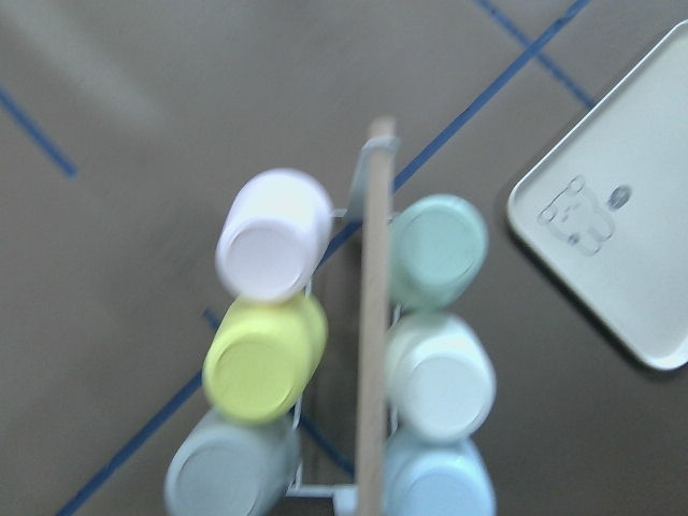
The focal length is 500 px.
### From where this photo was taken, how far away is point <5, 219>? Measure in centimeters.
Its depth is about 41.8 centimeters.

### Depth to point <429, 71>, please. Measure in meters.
Looks like 0.469 meters.

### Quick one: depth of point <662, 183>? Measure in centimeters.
Maybe 47.1 centimeters.

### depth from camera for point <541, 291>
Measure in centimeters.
Somewhere near 45.0 centimeters.

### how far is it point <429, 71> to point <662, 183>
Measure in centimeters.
I'd say 24.5 centimeters.

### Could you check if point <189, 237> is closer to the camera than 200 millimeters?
No.

